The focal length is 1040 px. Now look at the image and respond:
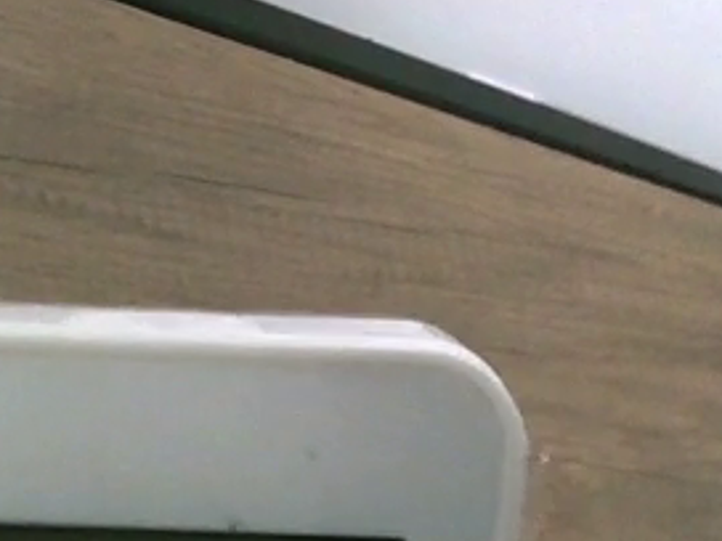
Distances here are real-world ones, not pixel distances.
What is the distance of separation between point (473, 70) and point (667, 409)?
7.92 inches

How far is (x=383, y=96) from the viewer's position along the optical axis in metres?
0.50

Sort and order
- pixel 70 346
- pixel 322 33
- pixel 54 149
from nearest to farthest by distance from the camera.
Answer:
pixel 70 346 < pixel 54 149 < pixel 322 33

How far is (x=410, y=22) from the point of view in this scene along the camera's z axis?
1.725 ft

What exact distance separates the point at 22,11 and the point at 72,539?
36.4 cm

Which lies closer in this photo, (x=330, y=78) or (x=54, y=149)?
(x=54, y=149)

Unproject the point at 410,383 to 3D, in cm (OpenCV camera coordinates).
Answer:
(0.3, 0.8, 7.6)

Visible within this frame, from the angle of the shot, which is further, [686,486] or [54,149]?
[686,486]

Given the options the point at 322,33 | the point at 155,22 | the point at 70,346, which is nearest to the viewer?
the point at 70,346

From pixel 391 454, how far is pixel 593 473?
0.43m

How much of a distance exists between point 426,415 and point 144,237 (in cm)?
33.2

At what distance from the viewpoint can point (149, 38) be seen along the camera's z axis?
430 millimetres

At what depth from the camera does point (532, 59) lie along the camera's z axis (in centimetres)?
55.9

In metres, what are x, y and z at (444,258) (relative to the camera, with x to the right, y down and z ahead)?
(0.037, -0.005, 0.484)

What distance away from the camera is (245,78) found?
17.84 inches

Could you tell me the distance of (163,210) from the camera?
40.5 cm

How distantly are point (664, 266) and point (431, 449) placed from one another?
52.6 centimetres

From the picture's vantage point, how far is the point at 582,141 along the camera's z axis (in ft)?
1.99

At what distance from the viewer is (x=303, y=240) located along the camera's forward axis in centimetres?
44.0

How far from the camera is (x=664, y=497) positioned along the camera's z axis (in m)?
0.51

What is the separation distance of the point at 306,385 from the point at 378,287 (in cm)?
38.0

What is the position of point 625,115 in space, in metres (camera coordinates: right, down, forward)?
(0.147, -0.087, 0.615)
